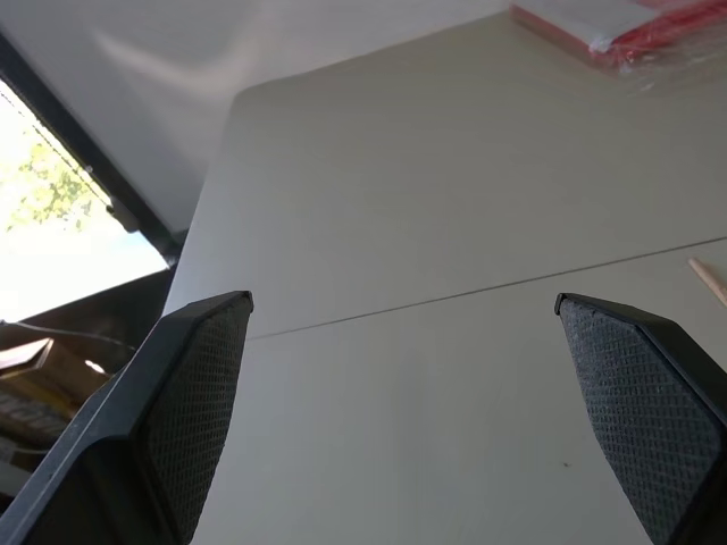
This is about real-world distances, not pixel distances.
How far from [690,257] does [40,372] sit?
3.471 feet

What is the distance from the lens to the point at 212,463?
0.077 m

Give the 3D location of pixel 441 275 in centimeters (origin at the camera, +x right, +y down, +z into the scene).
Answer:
(5.2, -0.1, 29.3)

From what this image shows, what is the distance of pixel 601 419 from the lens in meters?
0.086

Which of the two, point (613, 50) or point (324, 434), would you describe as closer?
point (324, 434)

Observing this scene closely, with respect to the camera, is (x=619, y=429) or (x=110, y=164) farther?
(x=110, y=164)

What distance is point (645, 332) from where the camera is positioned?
7.3cm

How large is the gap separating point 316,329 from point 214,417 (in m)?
0.220

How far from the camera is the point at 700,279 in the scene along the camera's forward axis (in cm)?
23.2

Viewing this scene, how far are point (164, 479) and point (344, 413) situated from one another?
0.195 m

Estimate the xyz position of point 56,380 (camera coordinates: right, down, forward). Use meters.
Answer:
(-0.619, 0.212, 0.901)

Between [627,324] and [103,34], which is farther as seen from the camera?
[103,34]

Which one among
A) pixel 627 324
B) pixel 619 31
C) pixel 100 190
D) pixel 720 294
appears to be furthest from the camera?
pixel 100 190

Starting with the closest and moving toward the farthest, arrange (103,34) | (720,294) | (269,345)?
(720,294), (269,345), (103,34)

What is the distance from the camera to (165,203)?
95.0 centimetres

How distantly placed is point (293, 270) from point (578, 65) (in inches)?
12.57

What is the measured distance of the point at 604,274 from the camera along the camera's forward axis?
0.252m

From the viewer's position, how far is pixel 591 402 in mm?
90

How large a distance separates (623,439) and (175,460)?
74 mm

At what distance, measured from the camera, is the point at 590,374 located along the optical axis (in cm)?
9.0

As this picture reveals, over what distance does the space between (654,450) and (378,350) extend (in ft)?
0.674

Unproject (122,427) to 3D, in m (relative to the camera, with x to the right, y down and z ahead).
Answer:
(-0.030, 0.019, 0.056)

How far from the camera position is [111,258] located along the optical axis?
3.177 ft
